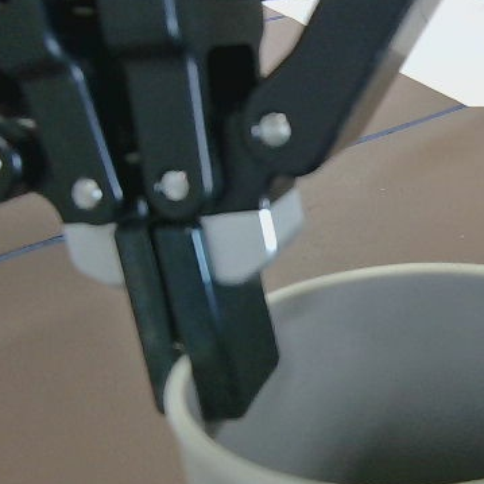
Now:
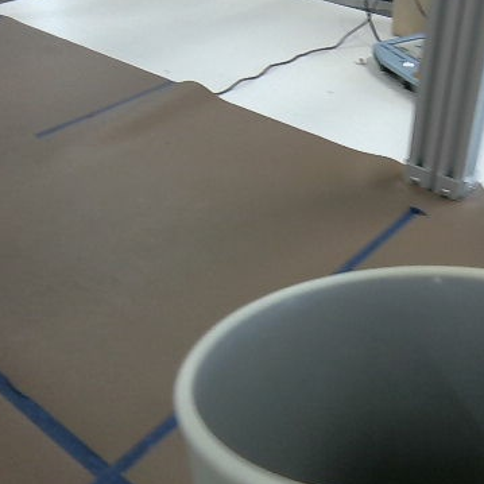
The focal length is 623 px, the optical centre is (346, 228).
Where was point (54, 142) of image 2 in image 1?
[362, 155]
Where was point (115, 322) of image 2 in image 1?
hidden
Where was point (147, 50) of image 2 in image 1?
[405, 63]
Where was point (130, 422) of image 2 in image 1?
out of view
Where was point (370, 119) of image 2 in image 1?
out of view
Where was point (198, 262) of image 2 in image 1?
out of view
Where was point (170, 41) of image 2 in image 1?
[426, 56]
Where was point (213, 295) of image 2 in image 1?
out of view
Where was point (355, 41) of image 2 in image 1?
out of view
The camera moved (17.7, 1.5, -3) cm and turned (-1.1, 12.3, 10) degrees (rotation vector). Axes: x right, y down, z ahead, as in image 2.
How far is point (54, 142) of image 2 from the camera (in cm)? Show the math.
Match in image 1: (362, 155)
Lens distortion: small
Corrected for the turn = (362, 155) rotated by (1.1, -12.3, -10) degrees = (213, 151)
Parallax in x = 213 - 54 = 159 px
Pixels from centre = 213 - 346 = -133 px
Depth = (focal length · move right - pixels from centre · move ahead) / parallax = (623 · 17.7 - (-133) · (-3)) / 159 = (11027.1 - 399) / 159 = 10628.1 / 159 = 66.8 cm
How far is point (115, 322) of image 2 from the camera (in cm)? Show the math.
Match in image 1: hidden, so can't triangulate
Depth ≈ 45.7 cm
